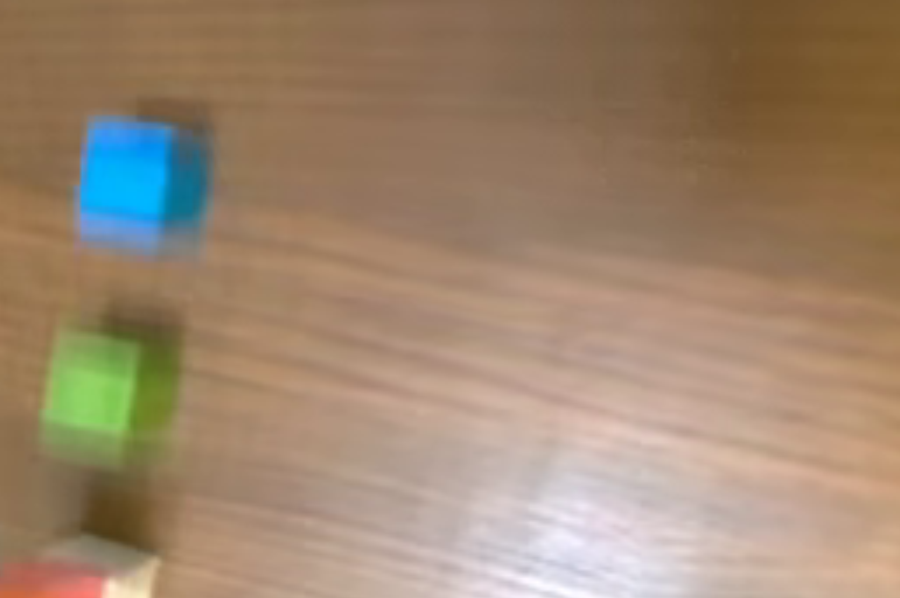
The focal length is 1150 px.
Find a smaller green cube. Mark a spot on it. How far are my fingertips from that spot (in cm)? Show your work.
Where the fingertips would meet: at (527, 507), depth: about 9.9 cm
Smaller green cube: at (113, 368), depth: about 33.5 cm
Forward = object depth - fingertip depth = 33.5 - 9.9 = 23.6 cm
Right of the fingertips: about -12.0 cm
Down from the fingertips: about 3.2 cm
Straight-line distance = sqrt(forward^2 + right^2 + down^2) = sqrt(23.6^2 + (-12.0)^2 + 3.2^2) = 26.7 cm
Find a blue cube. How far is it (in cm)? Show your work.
Position in the image: (145, 180)
Opposite edges: (83, 177), (204, 197)
Size in pixels = sqrt((204 - 83)^2 + (197 - 177)^2) = 123 px
True size: about 3.5 cm
Depth = focal length * true size / size in pixels = 1150 * 3.5 / 123 = 32.7 cm
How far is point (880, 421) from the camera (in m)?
0.309
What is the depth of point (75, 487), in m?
0.345
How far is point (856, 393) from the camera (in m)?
0.311
